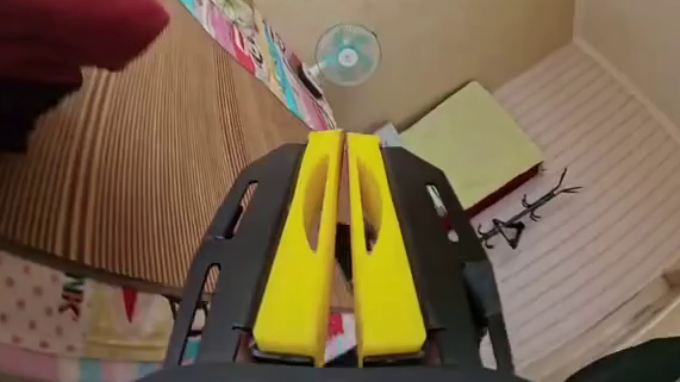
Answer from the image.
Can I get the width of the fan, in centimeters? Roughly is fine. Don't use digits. Forty-three centimetres
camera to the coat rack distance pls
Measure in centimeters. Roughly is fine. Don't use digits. Two hundred eighty-five centimetres
